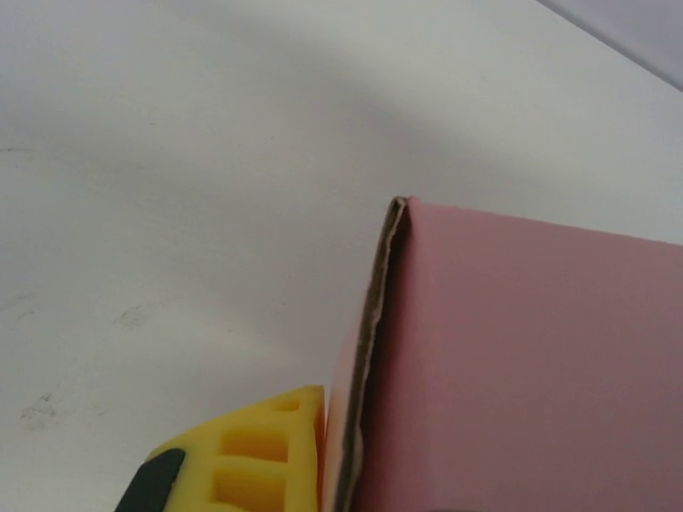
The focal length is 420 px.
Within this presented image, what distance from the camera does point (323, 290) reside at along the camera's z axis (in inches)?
9.24

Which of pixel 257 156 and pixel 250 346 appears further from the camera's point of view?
pixel 257 156

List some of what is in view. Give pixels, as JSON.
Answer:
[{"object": "paper box", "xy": [534, 363]}]

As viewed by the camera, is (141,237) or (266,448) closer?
(266,448)

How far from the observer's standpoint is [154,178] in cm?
21.8

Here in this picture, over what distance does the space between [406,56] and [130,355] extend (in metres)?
0.265

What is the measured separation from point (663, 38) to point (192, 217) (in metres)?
0.504

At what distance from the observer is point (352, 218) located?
253mm

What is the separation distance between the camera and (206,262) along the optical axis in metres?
0.216

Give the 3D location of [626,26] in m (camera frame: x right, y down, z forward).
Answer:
(0.295, -0.235, 0.423)

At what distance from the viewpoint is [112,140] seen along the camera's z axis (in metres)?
0.215

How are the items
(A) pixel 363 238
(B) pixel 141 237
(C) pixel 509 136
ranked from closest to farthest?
(B) pixel 141 237, (A) pixel 363 238, (C) pixel 509 136

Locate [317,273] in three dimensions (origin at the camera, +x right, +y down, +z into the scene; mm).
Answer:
(-12, 10, 236)

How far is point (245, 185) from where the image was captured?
23.5 centimetres

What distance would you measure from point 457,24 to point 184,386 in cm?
32.9

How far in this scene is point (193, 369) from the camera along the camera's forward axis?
20.1 cm

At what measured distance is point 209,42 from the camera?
0.250 m

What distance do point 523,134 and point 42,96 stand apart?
317 millimetres
